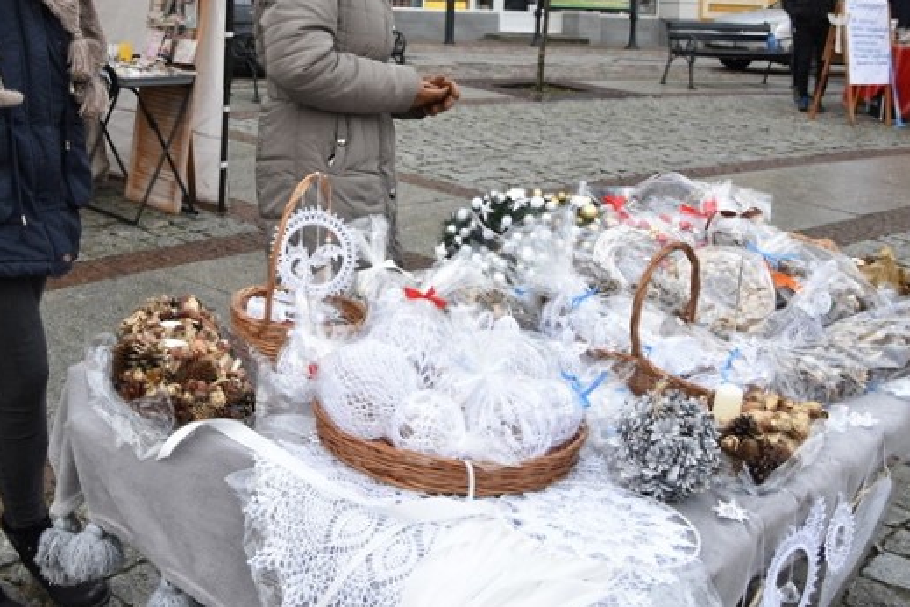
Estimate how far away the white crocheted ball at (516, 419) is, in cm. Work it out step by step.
Edges: (464, 419), (585, 419)
True size: about 18.6 cm
Size in the image = 585 - 464 = 121 px
Focal length: about 1210 px
Depth = focal length * true size / size in the image = 1210 * 18.6 / 121 = 186.0 cm
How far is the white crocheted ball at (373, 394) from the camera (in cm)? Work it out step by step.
Edges: (391, 344), (341, 429)
True size: about 15.9 cm
Size in the image = sqrt((391 - 341)^2 + (429 - 344)^2) = 99 px
Depth = focal length * true size / size in the image = 1210 * 15.9 / 99 = 194.3 cm
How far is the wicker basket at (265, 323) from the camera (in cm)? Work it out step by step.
Edges: (312, 174), (354, 326)
True size: about 32.0 cm
Size in the image = sqrt((354 - 312)^2 + (326 - 174)^2) = 158 px
Depth = focal length * true size / size in the image = 1210 * 32.0 / 158 = 245.1 cm
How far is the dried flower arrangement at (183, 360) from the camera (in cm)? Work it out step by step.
Edges: (111, 382), (253, 383)
True size: about 26.3 cm
Size in the image = sqrt((253 - 111)^2 + (383 - 382)^2) = 142 px
Depth = focal length * true size / size in the image = 1210 * 26.3 / 142 = 224.1 cm
